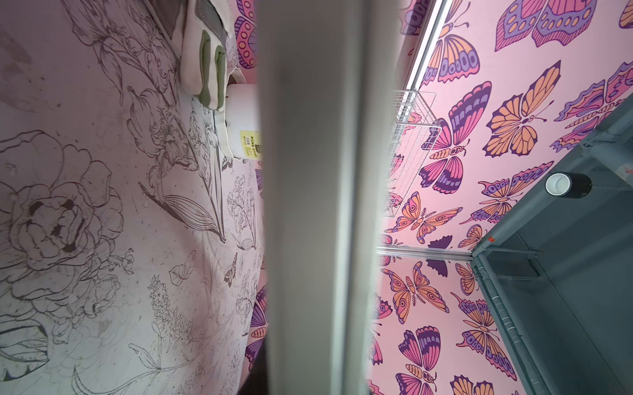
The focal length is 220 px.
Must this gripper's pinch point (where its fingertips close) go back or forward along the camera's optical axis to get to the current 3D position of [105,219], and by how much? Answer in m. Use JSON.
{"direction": "forward", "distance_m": 0.086}

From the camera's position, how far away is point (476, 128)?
1.969 feet

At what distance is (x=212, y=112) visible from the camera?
0.364 m

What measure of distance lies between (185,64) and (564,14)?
2.320 ft

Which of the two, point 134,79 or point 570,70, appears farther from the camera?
point 570,70

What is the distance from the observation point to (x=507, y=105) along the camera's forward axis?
0.560 m

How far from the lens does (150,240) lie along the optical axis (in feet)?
0.774

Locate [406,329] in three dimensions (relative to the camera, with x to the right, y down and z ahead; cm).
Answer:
(35.5, 45.0, 78.7)

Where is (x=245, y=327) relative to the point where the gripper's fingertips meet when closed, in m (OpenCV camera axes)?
(-0.189, 0.339, 0.595)

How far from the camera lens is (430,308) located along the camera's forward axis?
839 millimetres

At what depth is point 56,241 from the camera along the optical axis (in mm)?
147

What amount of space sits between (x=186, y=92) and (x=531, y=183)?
0.994m

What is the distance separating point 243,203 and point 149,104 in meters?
0.369

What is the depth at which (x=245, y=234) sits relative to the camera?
0.622m

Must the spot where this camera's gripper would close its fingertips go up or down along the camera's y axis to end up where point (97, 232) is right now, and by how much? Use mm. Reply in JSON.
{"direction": "up", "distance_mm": 22}

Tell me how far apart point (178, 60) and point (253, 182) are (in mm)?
426

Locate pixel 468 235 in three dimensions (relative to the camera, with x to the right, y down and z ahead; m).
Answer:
(0.661, 0.159, 0.900)

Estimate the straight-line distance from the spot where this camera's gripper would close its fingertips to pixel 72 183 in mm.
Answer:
182

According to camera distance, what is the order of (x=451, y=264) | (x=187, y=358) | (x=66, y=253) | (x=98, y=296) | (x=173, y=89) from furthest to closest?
(x=451, y=264) → (x=187, y=358) → (x=173, y=89) → (x=98, y=296) → (x=66, y=253)

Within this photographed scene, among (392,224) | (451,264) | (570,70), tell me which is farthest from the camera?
(451,264)

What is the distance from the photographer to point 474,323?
2.719 ft

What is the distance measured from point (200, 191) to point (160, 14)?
0.665ft

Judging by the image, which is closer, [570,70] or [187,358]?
[187,358]

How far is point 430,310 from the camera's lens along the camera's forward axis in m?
0.837

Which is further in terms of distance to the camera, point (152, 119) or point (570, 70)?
point (570, 70)

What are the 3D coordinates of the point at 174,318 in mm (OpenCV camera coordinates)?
(-173, 154, 293)

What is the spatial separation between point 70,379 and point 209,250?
22.4 centimetres
